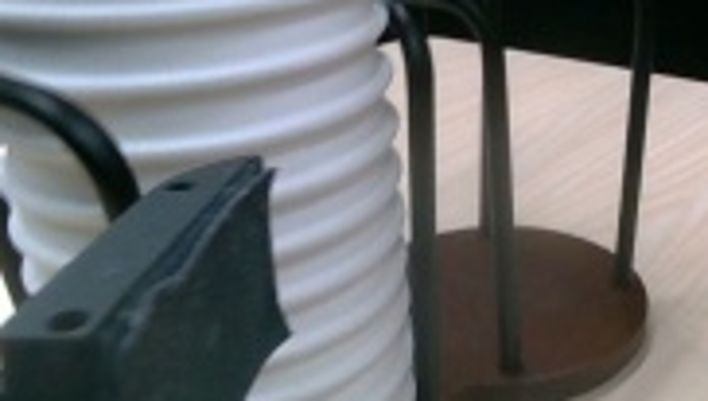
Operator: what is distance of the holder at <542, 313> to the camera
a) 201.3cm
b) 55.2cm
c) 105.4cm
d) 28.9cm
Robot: d
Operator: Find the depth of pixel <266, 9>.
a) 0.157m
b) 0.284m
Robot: a
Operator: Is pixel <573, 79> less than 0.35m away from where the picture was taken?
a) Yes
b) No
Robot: b
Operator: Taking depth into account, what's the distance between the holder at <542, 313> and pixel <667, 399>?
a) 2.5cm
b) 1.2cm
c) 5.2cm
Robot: c
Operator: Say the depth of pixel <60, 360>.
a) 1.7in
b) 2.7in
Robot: b
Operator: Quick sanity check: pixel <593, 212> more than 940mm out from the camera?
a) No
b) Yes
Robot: a
